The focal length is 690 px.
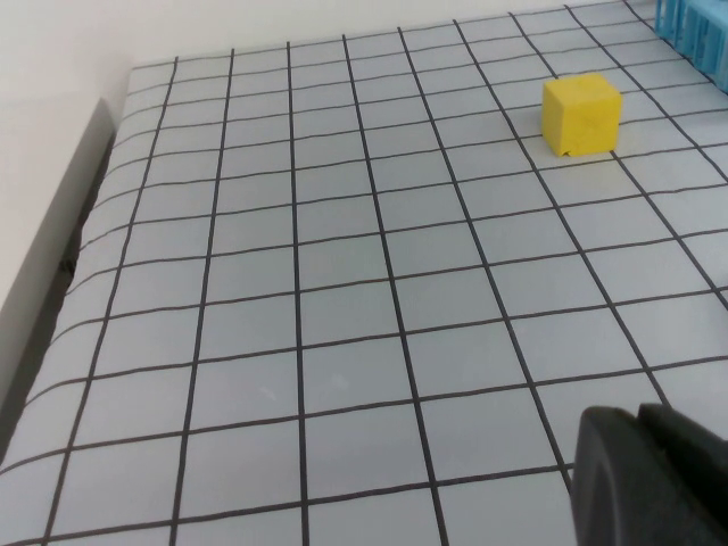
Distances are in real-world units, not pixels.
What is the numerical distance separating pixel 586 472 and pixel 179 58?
2.040ft

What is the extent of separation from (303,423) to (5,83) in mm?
528

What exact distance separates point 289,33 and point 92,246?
312mm

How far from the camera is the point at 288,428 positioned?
30.1 cm

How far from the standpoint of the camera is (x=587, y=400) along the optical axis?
297 mm

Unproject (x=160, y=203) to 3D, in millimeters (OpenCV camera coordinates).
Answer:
(-134, -51, 454)

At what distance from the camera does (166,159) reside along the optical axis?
19.59 inches

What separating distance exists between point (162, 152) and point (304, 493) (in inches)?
12.44

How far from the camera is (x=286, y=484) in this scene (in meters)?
0.280

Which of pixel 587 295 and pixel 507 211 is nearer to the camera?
pixel 587 295

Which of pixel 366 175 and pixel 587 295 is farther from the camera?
pixel 366 175

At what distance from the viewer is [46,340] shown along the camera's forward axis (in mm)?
464

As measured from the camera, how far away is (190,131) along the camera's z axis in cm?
52.9

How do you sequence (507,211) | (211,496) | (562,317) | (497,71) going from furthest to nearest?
1. (497,71)
2. (507,211)
3. (562,317)
4. (211,496)

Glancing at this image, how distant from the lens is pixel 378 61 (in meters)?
0.595

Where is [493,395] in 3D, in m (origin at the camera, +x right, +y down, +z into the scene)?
(0.055, 0.050, 0.304)

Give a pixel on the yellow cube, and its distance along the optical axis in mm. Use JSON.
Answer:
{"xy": [581, 112], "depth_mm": 424}

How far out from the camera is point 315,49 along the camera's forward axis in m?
0.629
